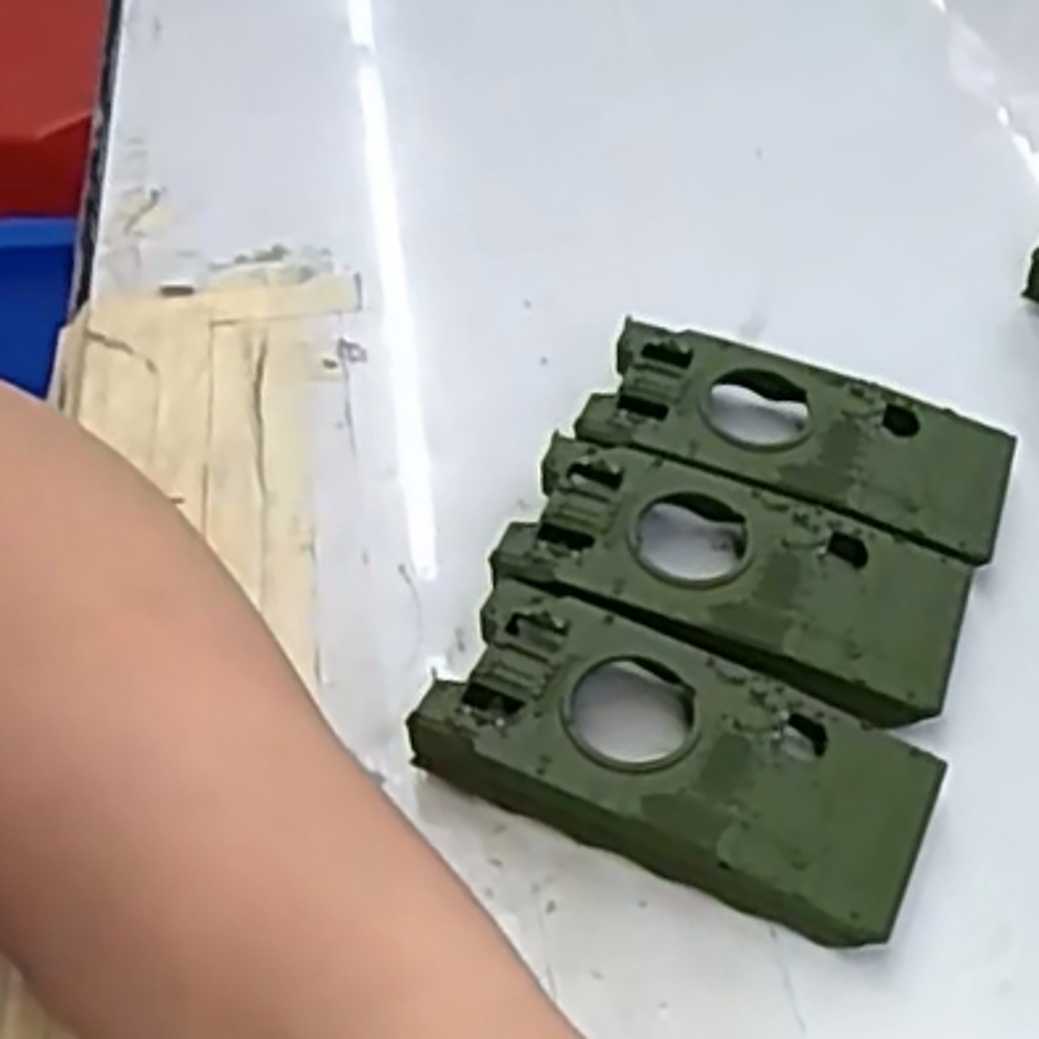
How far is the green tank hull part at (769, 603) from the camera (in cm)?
34.5
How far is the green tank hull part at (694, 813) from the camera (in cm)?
31.3
